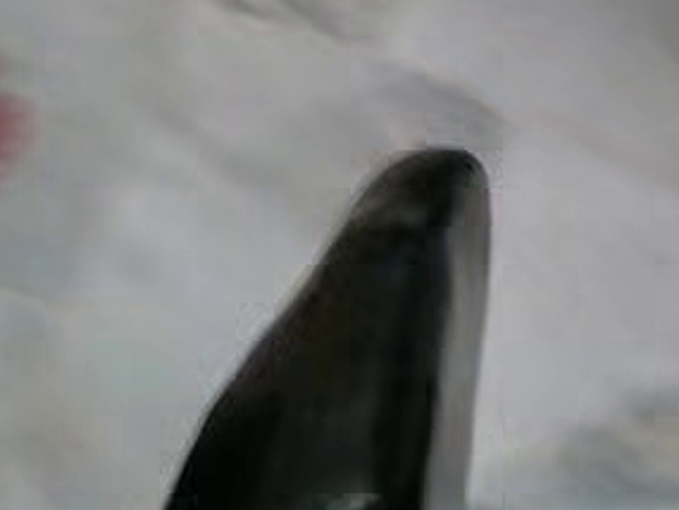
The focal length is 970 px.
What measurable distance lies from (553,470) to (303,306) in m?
0.650

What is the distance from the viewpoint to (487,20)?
2.621ft

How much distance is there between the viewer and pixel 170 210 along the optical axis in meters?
0.857

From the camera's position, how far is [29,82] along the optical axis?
3.049ft

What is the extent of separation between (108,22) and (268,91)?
178mm

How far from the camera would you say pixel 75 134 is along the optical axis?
2.965 feet

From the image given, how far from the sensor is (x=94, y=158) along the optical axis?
2.928ft

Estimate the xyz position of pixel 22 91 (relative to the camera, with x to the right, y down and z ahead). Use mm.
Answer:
(-286, -152, 931)

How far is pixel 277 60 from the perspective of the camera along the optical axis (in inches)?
33.27

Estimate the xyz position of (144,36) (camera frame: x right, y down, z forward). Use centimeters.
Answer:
(-17.4, -19.8, 89.4)

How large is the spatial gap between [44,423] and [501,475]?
0.395 m

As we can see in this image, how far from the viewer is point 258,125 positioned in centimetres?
84.1

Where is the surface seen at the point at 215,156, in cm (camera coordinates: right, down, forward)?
(-10.4, -8.6, 84.9)

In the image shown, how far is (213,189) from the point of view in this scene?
0.845 meters

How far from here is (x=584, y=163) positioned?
75.3cm

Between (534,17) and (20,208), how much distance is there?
1.583 feet
